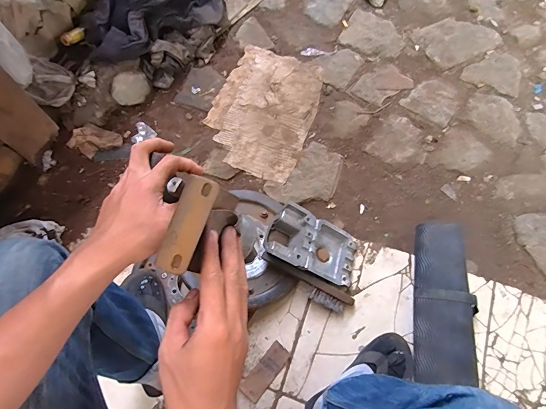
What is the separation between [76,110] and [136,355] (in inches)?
28.67

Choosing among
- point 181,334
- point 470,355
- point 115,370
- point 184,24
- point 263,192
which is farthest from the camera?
point 184,24

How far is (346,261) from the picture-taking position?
2.773 feet

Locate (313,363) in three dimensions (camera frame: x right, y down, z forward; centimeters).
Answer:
(9.1, 35.9, 78.2)

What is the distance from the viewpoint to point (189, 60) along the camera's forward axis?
42.52 inches

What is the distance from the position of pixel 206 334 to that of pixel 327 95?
0.918 metres

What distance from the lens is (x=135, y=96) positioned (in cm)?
99.9

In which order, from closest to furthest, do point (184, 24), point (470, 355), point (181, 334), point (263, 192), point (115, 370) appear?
point (181, 334) < point (115, 370) < point (470, 355) < point (263, 192) < point (184, 24)

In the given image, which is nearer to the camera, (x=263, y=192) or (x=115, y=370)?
(x=115, y=370)

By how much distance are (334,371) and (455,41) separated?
106.1 centimetres

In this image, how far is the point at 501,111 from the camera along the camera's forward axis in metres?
1.011

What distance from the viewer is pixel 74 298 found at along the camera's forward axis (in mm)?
298

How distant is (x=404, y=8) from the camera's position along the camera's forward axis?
1.204 metres

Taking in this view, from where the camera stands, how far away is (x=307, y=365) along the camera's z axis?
780 millimetres

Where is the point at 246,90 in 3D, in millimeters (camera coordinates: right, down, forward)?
(-81, -347, 1053)

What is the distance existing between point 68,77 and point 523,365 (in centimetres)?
133.4

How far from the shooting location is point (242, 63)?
1.101 metres

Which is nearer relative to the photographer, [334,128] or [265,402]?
[265,402]

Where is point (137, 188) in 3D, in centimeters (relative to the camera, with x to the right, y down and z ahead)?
(-13.3, -1.6, 34.1)

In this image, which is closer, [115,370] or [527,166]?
[115,370]

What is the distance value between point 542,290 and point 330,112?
702 millimetres

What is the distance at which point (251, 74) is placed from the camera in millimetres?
1076

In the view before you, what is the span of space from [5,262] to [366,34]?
3.755ft
